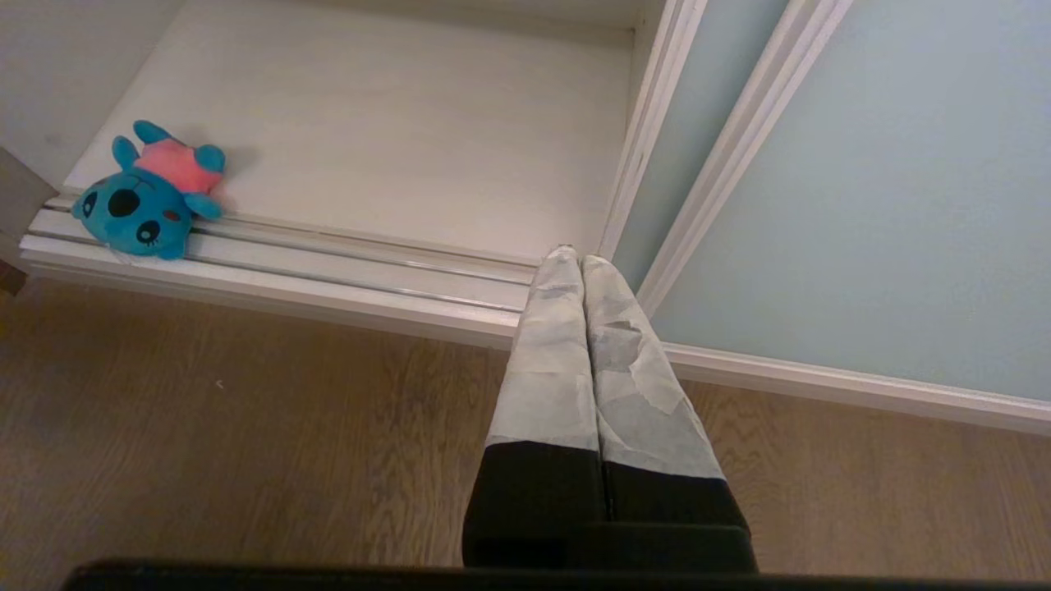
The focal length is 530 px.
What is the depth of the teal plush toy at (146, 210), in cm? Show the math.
Actual size ~ 14.7 cm
Opposite edges: (121, 251), (186, 146)
Size in the image = sqrt((186 - 121)**2 + (251 - 146)**2) = 123 px
Distance from the camera = focal length * actual size / size in the image = 530 * 14.7 / 123 = 63.3 cm
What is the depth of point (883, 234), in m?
0.390
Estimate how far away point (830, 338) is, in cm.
55.8
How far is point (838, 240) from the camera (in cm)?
40.4
